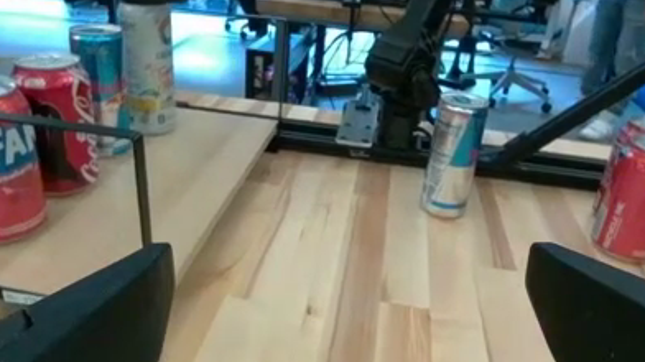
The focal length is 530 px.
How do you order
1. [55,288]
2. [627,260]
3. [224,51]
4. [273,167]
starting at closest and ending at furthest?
[55,288], [627,260], [273,167], [224,51]

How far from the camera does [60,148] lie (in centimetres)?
46.3

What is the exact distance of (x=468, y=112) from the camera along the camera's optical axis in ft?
1.905

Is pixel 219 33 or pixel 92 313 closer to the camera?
pixel 92 313

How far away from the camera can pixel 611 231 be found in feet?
1.902

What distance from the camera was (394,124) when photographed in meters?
0.747

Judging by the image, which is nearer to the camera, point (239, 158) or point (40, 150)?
point (40, 150)

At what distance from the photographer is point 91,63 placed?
514 mm

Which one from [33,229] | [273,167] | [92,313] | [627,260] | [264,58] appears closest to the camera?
[92,313]

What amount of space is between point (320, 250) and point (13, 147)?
29.3cm

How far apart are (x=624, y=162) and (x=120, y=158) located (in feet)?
1.750

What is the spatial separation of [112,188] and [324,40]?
9.445ft

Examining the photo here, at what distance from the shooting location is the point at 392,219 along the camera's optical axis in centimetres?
61.7

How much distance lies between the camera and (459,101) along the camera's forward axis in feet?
1.948

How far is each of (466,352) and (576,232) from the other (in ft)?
0.924

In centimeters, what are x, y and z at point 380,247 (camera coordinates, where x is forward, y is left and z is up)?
(56.3, -6.0, -6.9)

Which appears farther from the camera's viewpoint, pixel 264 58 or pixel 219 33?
pixel 219 33

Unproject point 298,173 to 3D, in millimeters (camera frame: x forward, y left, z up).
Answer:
(701, 32, 10)

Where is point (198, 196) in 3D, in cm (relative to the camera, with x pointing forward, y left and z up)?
(52.3, 12.3, -1.5)

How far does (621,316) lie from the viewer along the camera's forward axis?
82 millimetres

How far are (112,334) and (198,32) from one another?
4.744 metres

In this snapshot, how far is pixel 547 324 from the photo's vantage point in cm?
10.2
